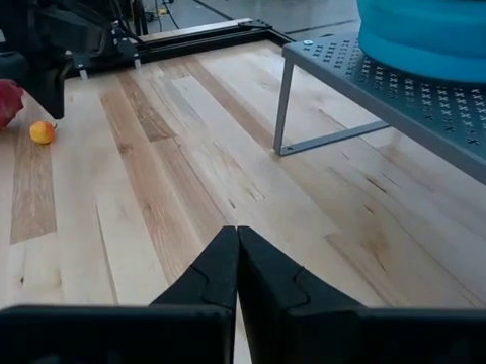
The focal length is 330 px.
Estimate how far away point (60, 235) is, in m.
0.34
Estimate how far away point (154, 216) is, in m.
0.35
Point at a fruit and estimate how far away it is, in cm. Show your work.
Position in the image: (41, 132)
Opposite edges: (29, 132), (54, 133)
Apparent size = √((54 - 29)² + (133 - 132)²) = 25 px
Real size ≈ 3.3 cm
Depth = focal length × real size / apparent size = 330 × 3.3 / 25 = 43.6 cm
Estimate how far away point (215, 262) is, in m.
0.07
